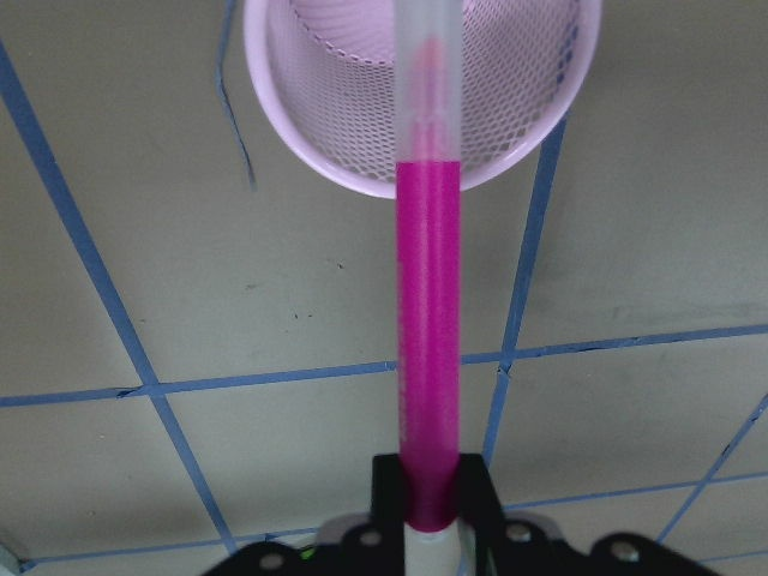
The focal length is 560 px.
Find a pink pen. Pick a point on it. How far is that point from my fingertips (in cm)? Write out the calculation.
Where the fingertips would meet: at (427, 489), depth ≈ 16.0 cm
Pink pen: at (427, 66), depth ≈ 11.8 cm
Ahead = object depth − fingertip depth = 11.8 − 16.0 = -4.2 cm
Right of the fingertips ≈ -0.3 cm
Down from the fingertips ≈ -10.5 cm
Distance = √(ahead² + right² + down²) = √((-4.2)² + (-0.3)² + (-10.5)²) = 11.3 cm
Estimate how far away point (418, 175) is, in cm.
12.1
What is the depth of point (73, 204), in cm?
27.1
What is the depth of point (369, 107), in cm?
20.2
